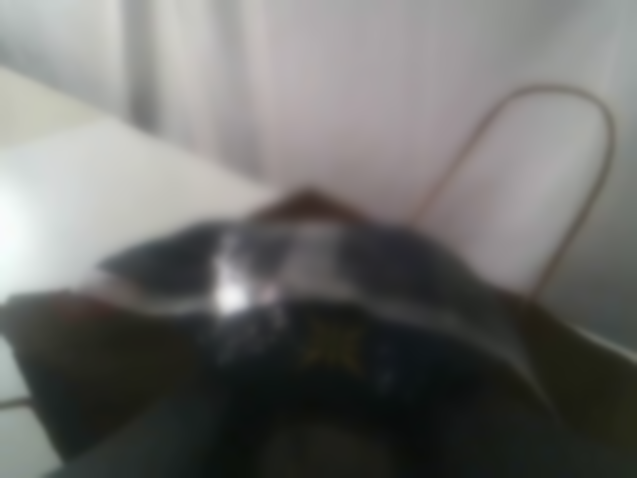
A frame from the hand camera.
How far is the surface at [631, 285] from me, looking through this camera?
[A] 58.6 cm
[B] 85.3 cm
A

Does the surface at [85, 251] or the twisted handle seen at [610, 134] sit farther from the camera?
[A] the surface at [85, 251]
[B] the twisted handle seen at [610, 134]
A

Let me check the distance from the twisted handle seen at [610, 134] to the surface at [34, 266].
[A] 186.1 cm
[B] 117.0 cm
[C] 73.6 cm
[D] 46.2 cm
C

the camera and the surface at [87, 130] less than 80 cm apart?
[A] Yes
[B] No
B

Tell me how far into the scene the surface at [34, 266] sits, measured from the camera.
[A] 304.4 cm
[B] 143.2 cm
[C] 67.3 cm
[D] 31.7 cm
C

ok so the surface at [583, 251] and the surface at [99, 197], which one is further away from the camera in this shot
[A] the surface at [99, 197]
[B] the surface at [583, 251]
A

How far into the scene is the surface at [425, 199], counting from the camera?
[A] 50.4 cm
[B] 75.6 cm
B

